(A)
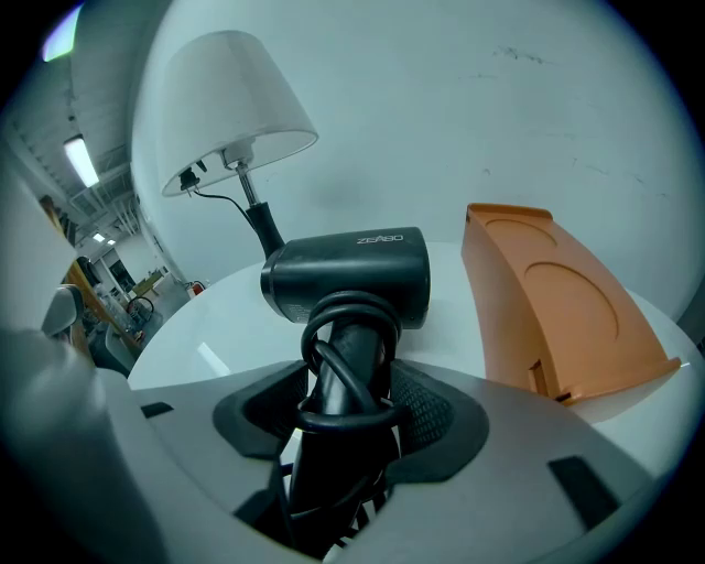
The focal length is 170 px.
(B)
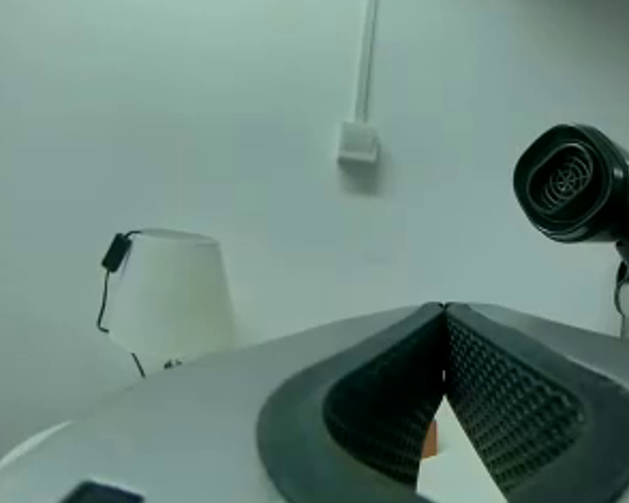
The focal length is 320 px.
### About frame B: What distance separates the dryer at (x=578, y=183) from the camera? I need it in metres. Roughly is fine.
0.13m.

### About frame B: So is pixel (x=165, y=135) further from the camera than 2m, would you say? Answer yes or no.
No.

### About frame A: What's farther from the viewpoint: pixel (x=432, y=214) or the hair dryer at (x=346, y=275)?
Pixel (x=432, y=214).

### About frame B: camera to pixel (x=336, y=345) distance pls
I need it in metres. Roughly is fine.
0.09m.

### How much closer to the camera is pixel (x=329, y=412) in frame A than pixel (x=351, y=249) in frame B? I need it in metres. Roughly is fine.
0.69m.

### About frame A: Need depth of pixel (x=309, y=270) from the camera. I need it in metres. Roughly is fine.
0.11m.

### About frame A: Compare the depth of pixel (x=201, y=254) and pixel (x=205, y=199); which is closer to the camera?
Pixel (x=205, y=199).

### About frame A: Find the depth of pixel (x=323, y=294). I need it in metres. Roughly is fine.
0.11m.

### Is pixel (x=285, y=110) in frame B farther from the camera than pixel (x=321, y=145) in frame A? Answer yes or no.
Yes.

